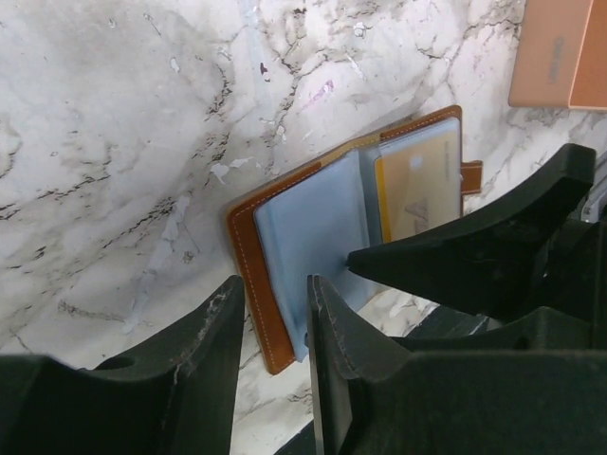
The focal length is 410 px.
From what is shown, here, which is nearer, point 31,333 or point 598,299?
point 598,299

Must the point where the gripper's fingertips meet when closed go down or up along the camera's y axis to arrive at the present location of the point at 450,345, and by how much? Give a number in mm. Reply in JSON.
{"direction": "down", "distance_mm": 20}

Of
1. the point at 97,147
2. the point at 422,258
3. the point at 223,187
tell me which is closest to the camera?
the point at 97,147

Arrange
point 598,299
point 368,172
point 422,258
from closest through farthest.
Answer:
point 598,299
point 422,258
point 368,172

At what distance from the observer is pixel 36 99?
0.124 metres

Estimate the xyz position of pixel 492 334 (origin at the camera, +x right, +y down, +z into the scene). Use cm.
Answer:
(5.8, 3.3, 12.6)

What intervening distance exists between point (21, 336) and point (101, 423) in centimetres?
12.0

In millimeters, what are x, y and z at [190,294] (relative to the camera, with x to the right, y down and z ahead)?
(-49, 29, 177)

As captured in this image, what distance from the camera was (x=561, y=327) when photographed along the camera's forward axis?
107 millimetres

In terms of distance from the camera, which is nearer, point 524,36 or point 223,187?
point 223,187

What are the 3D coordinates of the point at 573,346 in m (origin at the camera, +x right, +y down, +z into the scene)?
(0.069, 0.030, 0.104)

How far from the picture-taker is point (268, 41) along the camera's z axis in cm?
17.1

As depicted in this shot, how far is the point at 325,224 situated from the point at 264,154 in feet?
0.160

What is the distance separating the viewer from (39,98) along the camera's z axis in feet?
0.407

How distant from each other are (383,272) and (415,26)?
138 millimetres

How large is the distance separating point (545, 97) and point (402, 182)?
15.6 cm

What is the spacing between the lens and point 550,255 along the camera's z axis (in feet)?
0.558

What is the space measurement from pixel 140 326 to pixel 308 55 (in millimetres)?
138

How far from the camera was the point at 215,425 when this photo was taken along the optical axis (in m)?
0.089

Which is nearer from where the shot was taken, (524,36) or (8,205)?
(8,205)

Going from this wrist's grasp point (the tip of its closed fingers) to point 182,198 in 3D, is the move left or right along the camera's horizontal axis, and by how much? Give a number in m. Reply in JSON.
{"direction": "left", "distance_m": 0.039}

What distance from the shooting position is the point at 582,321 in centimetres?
11.0

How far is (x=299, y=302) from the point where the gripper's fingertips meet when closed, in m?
0.063

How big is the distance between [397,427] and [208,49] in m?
0.151

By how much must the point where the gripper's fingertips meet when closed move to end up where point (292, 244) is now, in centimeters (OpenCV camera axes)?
(0.4, -1.3, 4.7)

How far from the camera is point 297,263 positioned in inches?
7.92

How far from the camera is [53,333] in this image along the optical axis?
14.4cm
